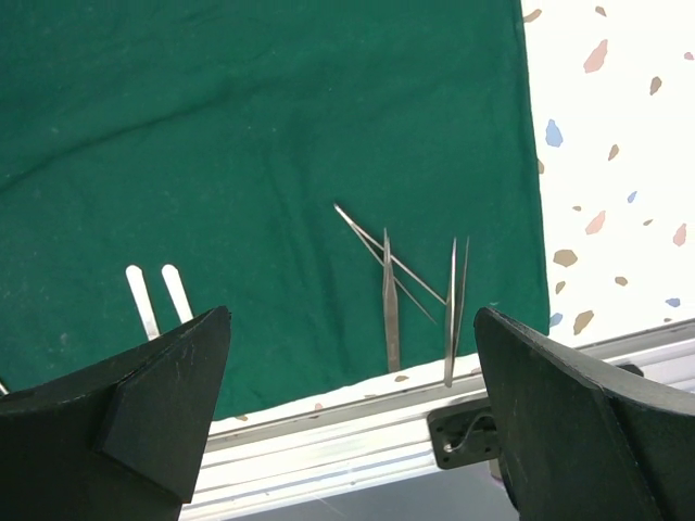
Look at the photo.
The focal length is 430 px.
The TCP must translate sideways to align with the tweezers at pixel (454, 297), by 7.9 centimeters to the right.
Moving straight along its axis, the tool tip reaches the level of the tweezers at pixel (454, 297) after 11.7 centimeters.
